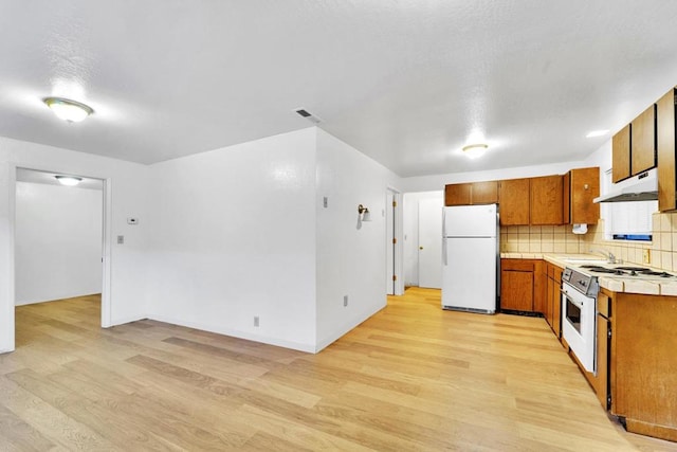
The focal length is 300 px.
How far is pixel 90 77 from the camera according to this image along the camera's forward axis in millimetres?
2049

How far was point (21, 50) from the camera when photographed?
1.73 m

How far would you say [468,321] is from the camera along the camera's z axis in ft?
13.5

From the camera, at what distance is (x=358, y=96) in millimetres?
2373

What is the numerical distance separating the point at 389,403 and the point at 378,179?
10.4ft

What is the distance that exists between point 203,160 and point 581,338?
4282 mm

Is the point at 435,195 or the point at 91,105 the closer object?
the point at 91,105

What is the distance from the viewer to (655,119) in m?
2.02

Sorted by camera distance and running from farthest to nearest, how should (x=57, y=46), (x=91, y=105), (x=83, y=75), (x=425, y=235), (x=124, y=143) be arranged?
(x=425, y=235)
(x=124, y=143)
(x=91, y=105)
(x=83, y=75)
(x=57, y=46)

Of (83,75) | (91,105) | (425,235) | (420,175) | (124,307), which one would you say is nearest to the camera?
(83,75)

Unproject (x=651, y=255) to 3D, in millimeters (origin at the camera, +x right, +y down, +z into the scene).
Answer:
(2765, 262, 2680)

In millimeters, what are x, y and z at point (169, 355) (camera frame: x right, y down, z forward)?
(-1710, 1308, 3070)

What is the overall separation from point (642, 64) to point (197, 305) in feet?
15.4

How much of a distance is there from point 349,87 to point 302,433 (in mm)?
2335

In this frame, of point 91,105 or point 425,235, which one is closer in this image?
point 91,105

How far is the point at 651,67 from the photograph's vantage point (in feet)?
6.42

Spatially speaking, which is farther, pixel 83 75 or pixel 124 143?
pixel 124 143

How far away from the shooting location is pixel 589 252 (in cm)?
424

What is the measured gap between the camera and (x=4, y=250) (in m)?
3.26

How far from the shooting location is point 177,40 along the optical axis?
5.48ft

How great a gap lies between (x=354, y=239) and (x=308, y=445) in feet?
7.87

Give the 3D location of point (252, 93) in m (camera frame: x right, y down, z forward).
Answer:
(-0.66, -1.01, 2.32)

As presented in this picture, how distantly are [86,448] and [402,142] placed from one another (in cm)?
367
